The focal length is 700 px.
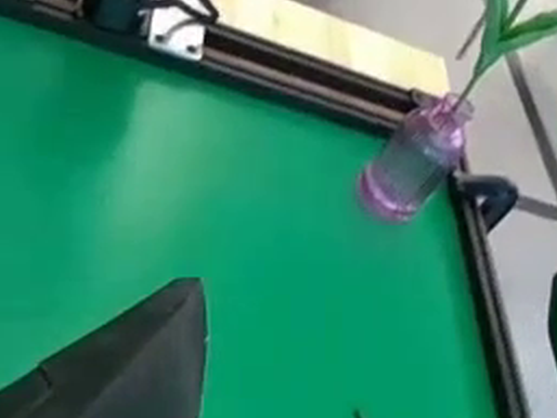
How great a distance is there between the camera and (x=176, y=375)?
8.9 centimetres

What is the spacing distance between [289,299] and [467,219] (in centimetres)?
23.2

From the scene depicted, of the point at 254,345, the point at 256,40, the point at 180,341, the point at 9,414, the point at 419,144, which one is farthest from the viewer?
the point at 256,40

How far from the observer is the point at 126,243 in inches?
20.99

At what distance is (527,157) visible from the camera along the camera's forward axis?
2424mm

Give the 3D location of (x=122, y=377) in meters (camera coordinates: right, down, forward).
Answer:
(-0.016, 0.017, 0.072)

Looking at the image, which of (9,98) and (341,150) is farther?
(341,150)

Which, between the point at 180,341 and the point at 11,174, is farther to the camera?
the point at 11,174

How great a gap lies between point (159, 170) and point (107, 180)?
4.8 cm

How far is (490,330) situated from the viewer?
0.62 meters

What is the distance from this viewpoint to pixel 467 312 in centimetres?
63.7

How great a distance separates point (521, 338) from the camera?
6.088ft

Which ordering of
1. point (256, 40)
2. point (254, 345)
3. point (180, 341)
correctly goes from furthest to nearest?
point (256, 40)
point (254, 345)
point (180, 341)

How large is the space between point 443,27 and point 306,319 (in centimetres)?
240.1

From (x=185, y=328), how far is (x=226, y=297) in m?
0.45

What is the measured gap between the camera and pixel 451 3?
288.6cm

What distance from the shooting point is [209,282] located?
54.3 cm

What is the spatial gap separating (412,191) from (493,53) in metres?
0.17

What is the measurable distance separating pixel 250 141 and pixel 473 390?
0.29m

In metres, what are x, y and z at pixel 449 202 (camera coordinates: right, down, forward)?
(0.177, -0.007, 0.722)

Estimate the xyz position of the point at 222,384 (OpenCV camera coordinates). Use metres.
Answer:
(-0.039, 0.122, 0.496)

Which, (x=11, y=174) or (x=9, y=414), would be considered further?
(x=11, y=174)

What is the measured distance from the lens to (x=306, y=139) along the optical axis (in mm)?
692
